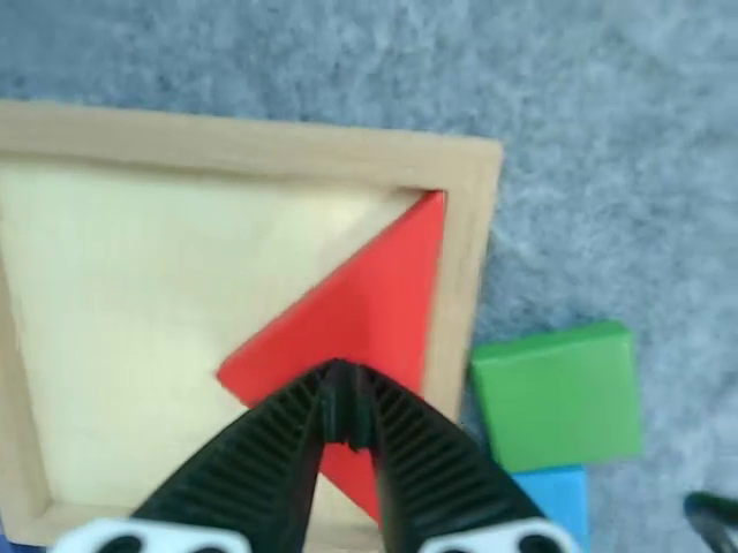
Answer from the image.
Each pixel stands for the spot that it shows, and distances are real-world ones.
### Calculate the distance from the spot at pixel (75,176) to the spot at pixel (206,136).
33 mm

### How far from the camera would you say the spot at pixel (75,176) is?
110 mm

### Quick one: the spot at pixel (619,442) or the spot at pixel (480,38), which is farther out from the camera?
The spot at pixel (619,442)

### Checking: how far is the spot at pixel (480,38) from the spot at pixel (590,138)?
30 mm

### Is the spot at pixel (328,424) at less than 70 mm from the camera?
No

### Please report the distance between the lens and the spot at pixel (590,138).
106 mm

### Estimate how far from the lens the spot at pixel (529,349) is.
118 mm

